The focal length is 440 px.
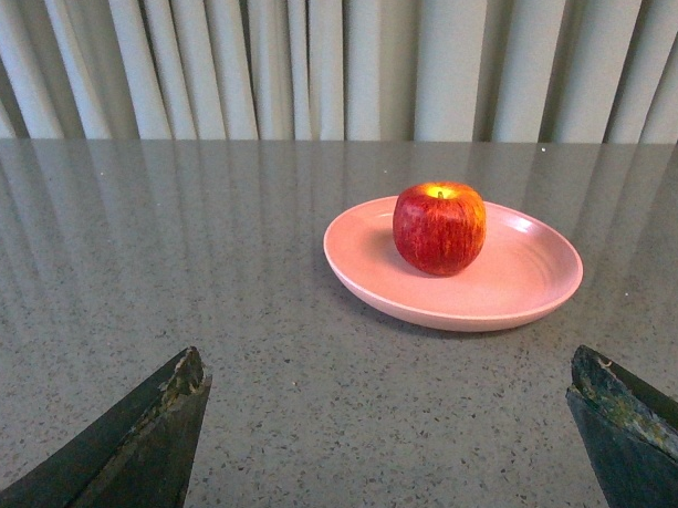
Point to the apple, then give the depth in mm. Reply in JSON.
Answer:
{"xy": [439, 227], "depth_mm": 310}

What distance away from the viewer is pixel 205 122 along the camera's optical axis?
69.8 centimetres

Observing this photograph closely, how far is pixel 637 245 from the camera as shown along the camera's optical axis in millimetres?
411

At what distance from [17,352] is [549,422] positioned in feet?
1.036

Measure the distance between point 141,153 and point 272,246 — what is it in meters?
0.363

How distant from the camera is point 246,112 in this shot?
695mm

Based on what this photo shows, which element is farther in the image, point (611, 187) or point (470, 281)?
point (611, 187)

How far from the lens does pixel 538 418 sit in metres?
0.232

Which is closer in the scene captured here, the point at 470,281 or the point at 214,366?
the point at 214,366

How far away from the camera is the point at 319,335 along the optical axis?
0.950 ft

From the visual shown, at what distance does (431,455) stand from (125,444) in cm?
17.7

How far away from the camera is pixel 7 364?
263mm

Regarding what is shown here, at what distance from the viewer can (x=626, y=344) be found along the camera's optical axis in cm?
28.6

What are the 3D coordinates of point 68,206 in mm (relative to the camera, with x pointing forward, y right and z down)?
(476, -294, -52)

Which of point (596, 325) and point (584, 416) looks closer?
point (584, 416)

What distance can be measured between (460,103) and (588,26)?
0.662ft

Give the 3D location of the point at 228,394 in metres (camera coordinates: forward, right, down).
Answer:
(0.245, -0.062, 0.078)

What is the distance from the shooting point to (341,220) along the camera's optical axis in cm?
38.4
